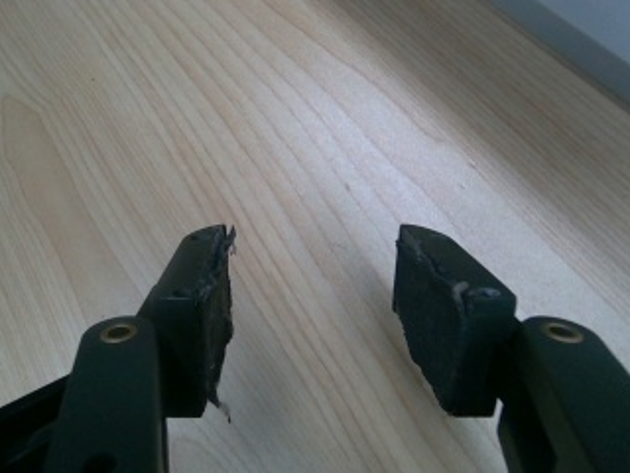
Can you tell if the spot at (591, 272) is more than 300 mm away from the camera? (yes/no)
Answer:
No.
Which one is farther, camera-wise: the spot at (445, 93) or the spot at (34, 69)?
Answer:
The spot at (34, 69).
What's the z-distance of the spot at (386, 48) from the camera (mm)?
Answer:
About 160 mm.
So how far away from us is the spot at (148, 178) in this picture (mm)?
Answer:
About 163 mm.
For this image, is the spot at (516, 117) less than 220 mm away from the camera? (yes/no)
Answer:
Yes.
